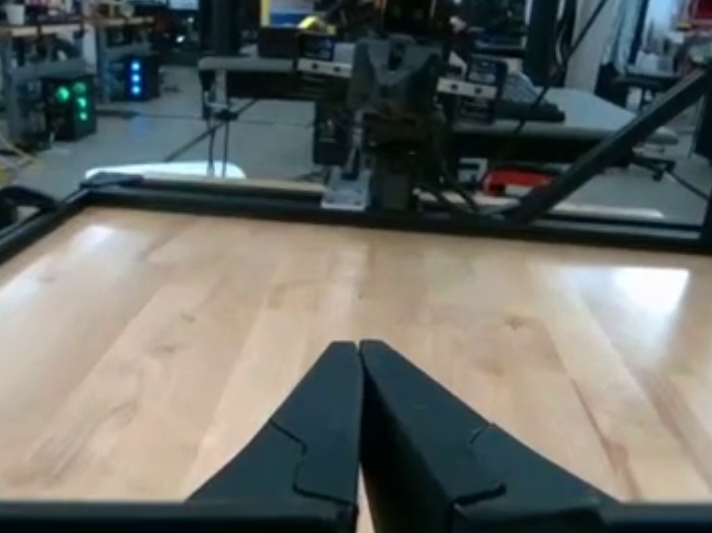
Input: Let me know the depth of the surface at x=101, y=333.
Output: 18.6 inches.
Input: how far between the surface at x=87, y=217 and the surface at x=283, y=307
Output: 12.3 inches.
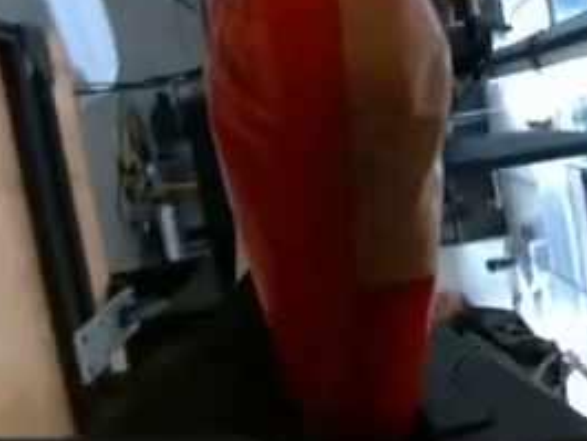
Input: Let me know the depth of the surface at x=351, y=202.
Output: 2.4 inches.
Input: how far between the surface at x=351, y=202 and the surface at x=244, y=52
Output: 0.6 inches.
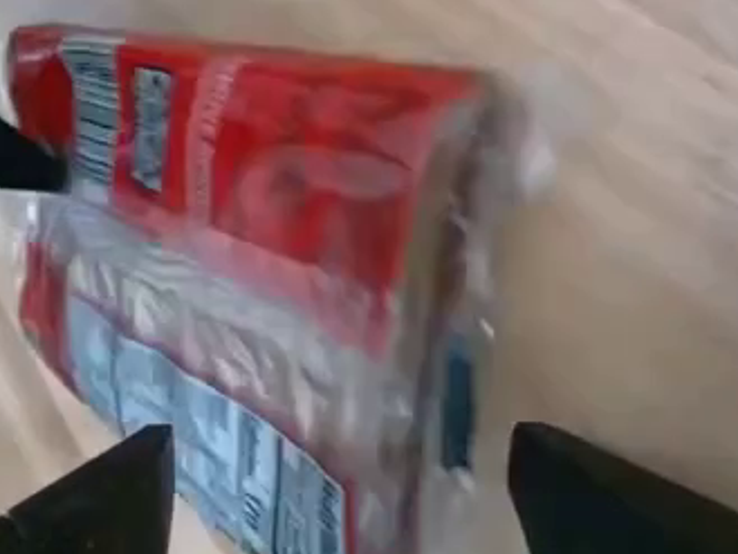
Input: Let me know the depth of the surface at x=407, y=344.
Output: 4.5 inches.
Input: how far between the surface at x=409, y=167 and the surface at x=333, y=149
Output: 0.6 inches.
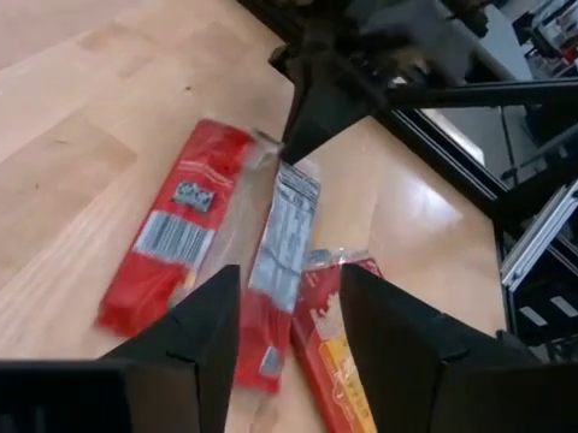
Input: Let me know the depth of the surface at x=84, y=18.
Output: 11.2 inches.
Input: how far between the surface at x=84, y=18 and the surface at x=355, y=344
Output: 12.4 inches.
